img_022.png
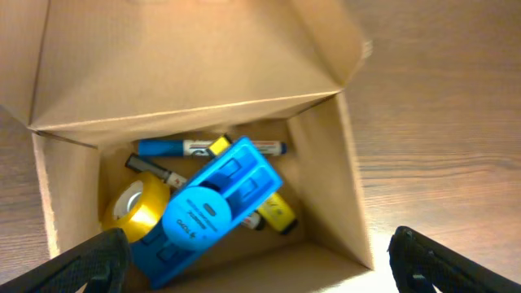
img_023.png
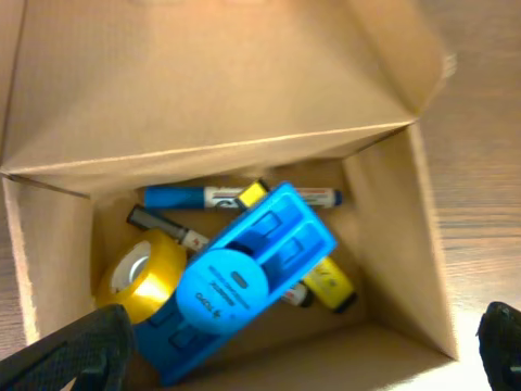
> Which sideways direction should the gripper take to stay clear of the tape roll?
right
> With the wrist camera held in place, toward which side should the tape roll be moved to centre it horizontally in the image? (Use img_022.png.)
right
